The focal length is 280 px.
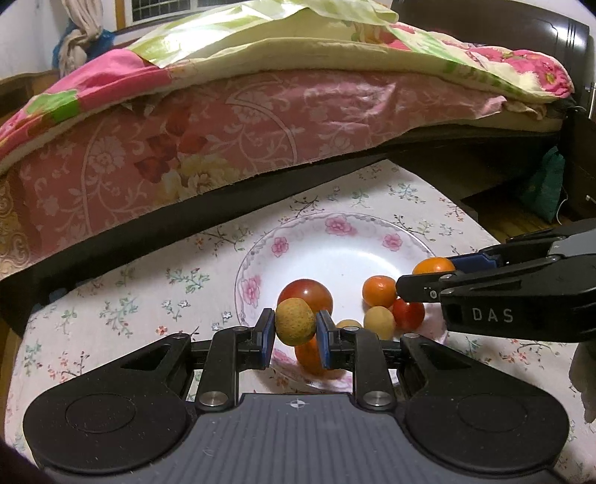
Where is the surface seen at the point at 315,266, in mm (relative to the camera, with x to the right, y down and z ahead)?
(18, 13, 270)

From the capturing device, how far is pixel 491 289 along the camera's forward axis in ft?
0.335

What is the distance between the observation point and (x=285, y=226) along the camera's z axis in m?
0.275

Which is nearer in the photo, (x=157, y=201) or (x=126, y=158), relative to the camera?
(x=126, y=158)

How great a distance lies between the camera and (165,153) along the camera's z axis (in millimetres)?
251

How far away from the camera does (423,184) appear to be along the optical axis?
383 mm

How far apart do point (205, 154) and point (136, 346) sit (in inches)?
7.97

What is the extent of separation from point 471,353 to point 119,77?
42.0 cm

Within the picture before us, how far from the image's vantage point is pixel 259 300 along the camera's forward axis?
0.767 ft

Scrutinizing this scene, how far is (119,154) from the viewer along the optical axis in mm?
230

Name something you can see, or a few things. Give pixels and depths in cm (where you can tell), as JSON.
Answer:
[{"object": "pale round fruit", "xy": [379, 322], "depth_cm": 20.2}, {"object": "flowered white plate", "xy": [335, 246], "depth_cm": 28.4}, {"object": "red cherry tomato", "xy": [409, 315], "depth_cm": 20.4}, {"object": "bed", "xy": [261, 123], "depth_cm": 28.4}, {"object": "large tomato", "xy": [307, 294]}, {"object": "small yellow-brown fruit", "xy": [295, 321], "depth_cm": 13.8}]

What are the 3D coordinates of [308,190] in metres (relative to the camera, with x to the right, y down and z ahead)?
(0.014, -0.079, 0.350)

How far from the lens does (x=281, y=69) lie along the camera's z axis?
283 mm

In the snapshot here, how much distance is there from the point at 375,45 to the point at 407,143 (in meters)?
0.158

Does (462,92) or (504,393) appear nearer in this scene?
(504,393)

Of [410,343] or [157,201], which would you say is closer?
[410,343]

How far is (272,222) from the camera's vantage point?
0.324 metres

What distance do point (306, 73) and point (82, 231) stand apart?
1.045 feet
